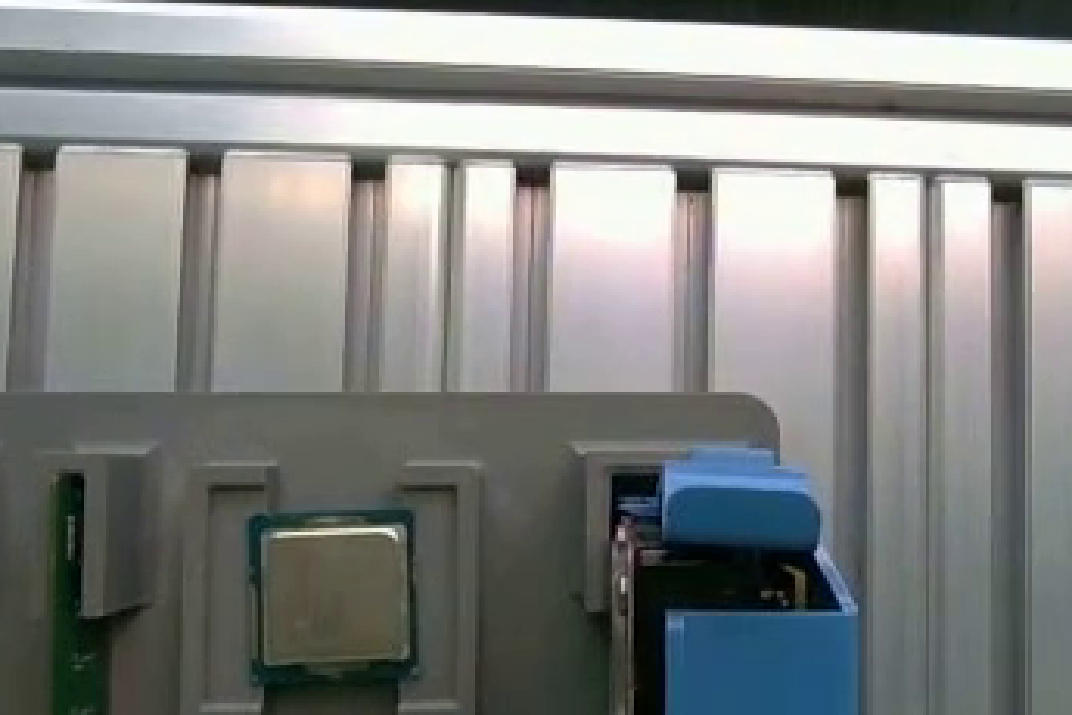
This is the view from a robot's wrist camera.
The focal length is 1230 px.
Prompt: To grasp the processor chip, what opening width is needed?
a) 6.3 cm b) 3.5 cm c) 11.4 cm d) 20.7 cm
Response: b) 3.5 cm

